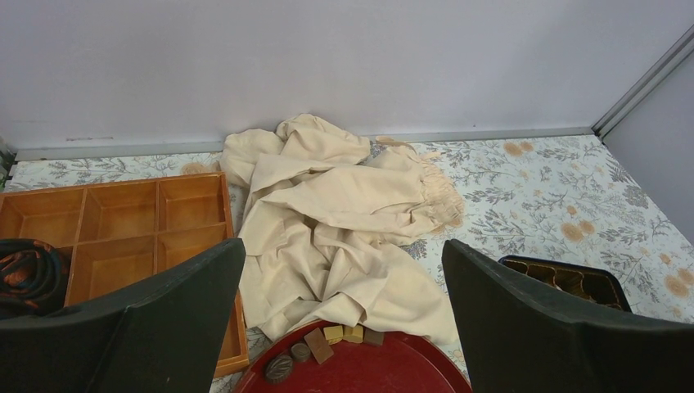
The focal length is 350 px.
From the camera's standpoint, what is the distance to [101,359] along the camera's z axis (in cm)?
6.4

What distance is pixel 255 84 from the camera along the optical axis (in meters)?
0.53

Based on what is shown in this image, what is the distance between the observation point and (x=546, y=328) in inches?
2.88

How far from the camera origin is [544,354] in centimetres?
7.4

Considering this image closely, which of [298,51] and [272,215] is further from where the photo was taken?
[298,51]

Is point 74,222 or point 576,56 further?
point 576,56

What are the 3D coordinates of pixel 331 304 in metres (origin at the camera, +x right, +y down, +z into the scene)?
(-0.020, 0.116, 0.390)

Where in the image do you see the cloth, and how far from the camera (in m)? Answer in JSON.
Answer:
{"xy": [327, 222], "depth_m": 0.458}

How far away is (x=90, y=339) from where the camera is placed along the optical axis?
6.1 centimetres

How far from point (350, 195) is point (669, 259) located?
1.925 ft

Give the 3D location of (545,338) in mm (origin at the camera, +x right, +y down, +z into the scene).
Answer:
(42, 29, 74)

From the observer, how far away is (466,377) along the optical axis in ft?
1.39

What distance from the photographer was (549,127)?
79.9 centimetres

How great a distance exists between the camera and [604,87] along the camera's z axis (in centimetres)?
73.6

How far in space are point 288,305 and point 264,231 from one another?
3.74 inches

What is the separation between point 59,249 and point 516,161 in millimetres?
741

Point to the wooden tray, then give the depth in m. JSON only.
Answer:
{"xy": [123, 213], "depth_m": 0.479}

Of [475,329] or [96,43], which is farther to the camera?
[96,43]

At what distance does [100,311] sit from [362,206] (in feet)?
1.46
